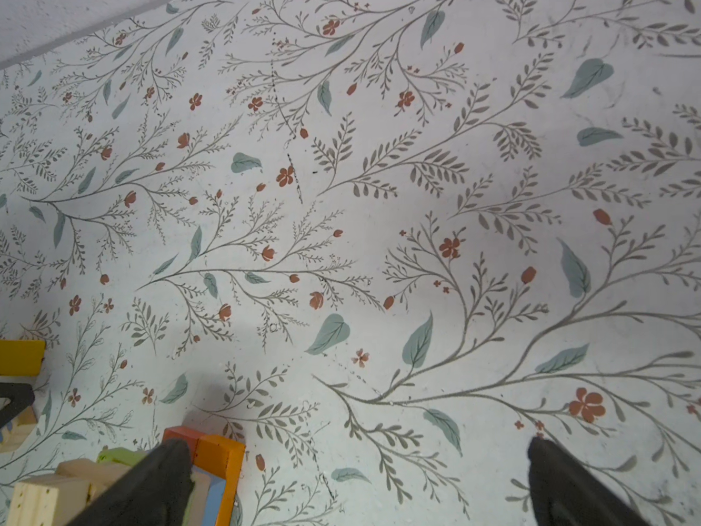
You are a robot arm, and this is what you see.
How far would the fingers have to move in a straight line to touch the yellow roof-shaped wood block at [11, 358], in inches?
roughly 15.2 inches

